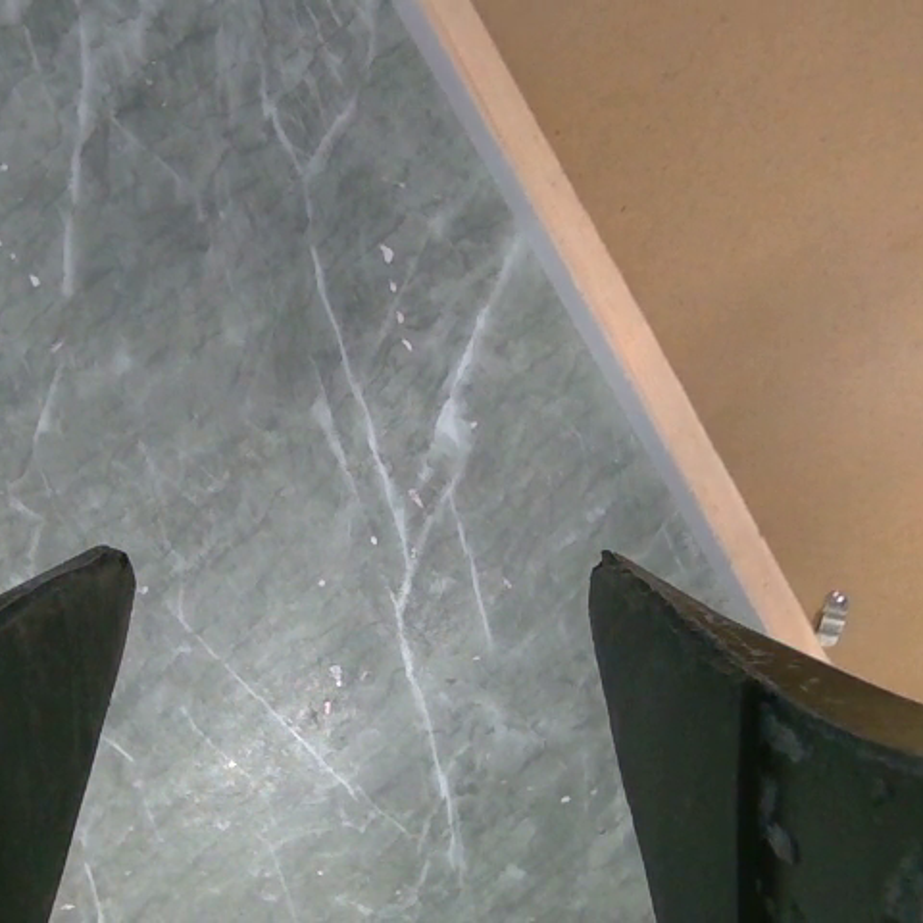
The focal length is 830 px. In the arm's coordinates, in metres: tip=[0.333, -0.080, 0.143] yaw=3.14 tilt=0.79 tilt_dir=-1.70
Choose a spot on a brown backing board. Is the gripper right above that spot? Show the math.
Brown backing board: pixel (887, 181)
Going straight down, the gripper lands at: (321, 475)
Gap right in the picture: about 0.179 m
Gap up in the picture: about 0.097 m
Picture right, in the arm's axes = (cos(yaw), sin(yaw)) = (cos(3.14), sin(3.14)) = (-1.000, 0.002)
Picture up, in the arm's axes = (-sin(yaw), cos(yaw)) = (-0.002, -1.000)
Move = gap right * picture right + gap up * picture up = 0.179 * (-1.000, 0.002) + 0.097 * (-0.002, -1.000) = (-0.179, -0.097) m
Target = tip + move = (0.333, -0.080) + (-0.179, -0.097) = (0.154, -0.177) m
Distance to move = sqrt((-0.179)^2 + (-0.097)^2) = 0.204 m
Lined up (within 0.02 m)? 0.204 >= 0.02, so no
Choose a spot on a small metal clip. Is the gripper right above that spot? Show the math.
Small metal clip: pixel (831, 616)
Going straight down, the gripper lands at: (321, 475)
Gap right in the picture: about 0.182 m
Gap up in the picture: about -0.050 m
Picture right, in the arm's axes = (cos(yaw), sin(yaw)) = (cos(3.14), sin(3.14)) = (-1.000, 0.002)
Picture up, in the arm's axes = (-sin(yaw), cos(yaw)) = (-0.002, -1.000)
Move = gap right * picture right + gap up * picture up = 0.182 * (-1.000, 0.002) + (-0.050) * (-0.002, -1.000) = (-0.182, 0.050) m
Target = tip + move = (0.333, -0.080) + (-0.182, 0.050) = (0.151, -0.030) m
Distance to move = sqrt((-0.182)^2 + 0.050^2) = 0.189 m
Lined up (within 0.02 m)? 0.189 >= 0.02, so no
